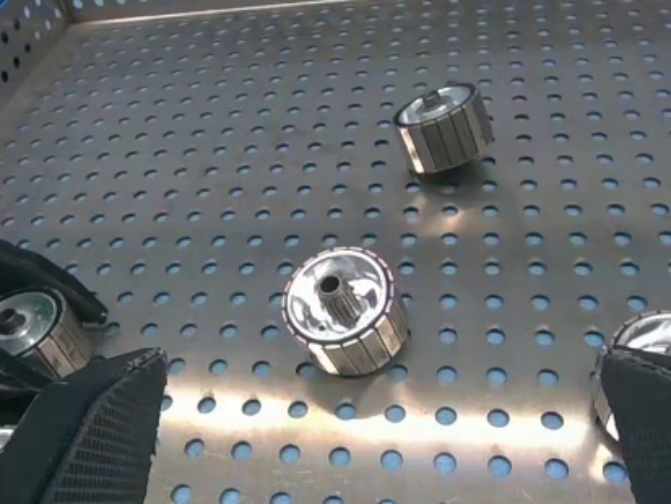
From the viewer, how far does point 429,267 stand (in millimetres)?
250

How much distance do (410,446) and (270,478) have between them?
45mm

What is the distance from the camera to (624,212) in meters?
0.26

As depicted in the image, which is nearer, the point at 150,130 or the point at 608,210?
the point at 608,210

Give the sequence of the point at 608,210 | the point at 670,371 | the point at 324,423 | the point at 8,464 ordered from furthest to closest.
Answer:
the point at 608,210
the point at 324,423
the point at 670,371
the point at 8,464

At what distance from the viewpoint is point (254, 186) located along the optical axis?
301 mm

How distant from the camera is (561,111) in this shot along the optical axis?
311 millimetres

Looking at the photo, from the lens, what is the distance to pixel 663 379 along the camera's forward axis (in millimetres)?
86

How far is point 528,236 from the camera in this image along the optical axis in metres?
0.26

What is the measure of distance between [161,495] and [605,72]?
11.16 inches

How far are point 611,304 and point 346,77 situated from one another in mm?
196

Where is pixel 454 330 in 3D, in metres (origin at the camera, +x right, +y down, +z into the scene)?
(0.042, 0.028, 0.228)

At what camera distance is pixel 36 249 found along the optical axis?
285 millimetres

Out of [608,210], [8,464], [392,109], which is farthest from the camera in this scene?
[392,109]

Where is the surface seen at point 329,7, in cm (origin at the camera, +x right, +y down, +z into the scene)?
(-0.4, -15.6, 42.0)

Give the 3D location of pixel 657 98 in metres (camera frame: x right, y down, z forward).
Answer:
(0.149, -0.071, 0.308)

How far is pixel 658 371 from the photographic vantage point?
0.287ft

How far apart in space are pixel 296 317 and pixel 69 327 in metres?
0.08

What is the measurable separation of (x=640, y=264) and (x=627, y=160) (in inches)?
2.41

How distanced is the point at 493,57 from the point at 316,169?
0.12m

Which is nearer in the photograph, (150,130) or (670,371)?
(670,371)

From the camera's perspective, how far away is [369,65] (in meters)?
0.36

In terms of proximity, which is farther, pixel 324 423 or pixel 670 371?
pixel 324 423
